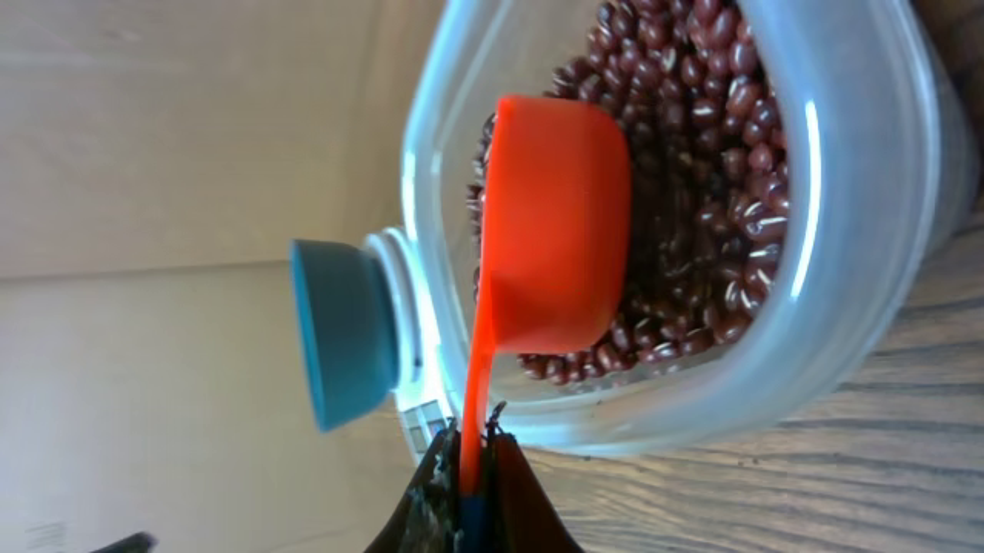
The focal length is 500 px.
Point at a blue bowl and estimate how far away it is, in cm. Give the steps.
Location: (335, 274)
Edge pixels: (333, 243), (361, 415)
Size in pixels = sqrt((361 - 333)^2 + (415 - 243)^2) = 174 px
Physical size: about 13.8 cm
Depth = focal length * physical size / size in pixels = 500 * 13.8 / 174 = 39.7 cm
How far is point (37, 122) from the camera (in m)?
0.53
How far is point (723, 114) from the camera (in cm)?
10.8
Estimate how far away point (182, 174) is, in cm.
68.8
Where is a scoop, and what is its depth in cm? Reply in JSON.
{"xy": [558, 189], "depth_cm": 9.9}
